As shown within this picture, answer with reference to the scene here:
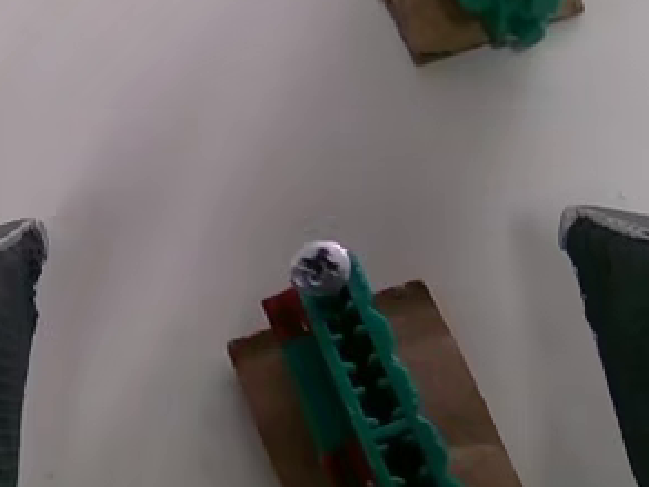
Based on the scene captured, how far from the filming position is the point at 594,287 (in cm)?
10.3

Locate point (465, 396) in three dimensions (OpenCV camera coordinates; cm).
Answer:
(1.6, 1.8, 10.5)

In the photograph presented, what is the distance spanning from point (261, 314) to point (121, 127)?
0.123 feet

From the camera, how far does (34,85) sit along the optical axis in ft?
0.435

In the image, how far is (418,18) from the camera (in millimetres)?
136

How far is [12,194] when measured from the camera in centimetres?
12.4

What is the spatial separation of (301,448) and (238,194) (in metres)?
0.038

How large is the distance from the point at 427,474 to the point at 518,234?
3.9cm

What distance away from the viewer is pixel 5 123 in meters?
0.129

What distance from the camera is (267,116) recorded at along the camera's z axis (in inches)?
5.17

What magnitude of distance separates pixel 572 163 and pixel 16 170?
7.9 cm

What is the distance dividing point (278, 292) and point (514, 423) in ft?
0.108

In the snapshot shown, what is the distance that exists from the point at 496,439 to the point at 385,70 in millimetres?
59

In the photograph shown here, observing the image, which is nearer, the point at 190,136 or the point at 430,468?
the point at 430,468

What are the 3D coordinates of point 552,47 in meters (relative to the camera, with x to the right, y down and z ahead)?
(0.033, -0.029, 0.134)

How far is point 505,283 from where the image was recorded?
116 mm

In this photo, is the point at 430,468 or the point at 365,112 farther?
the point at 365,112

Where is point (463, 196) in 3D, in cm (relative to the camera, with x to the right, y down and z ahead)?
(1.9, -0.6, 12.3)

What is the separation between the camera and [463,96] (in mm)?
132

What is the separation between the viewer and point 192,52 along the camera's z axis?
0.449ft
